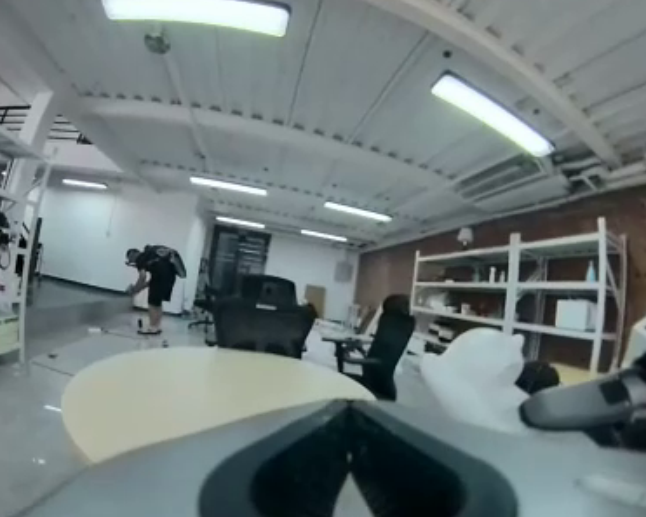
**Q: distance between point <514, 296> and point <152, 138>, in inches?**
197.1 inches.

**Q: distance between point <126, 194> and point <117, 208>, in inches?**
12.1 inches.

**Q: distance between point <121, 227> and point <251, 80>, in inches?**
154.8 inches.

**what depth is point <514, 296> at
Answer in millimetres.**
2297 millimetres.

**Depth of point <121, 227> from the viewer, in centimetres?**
433.1 centimetres.

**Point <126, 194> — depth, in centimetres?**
436.7 centimetres.

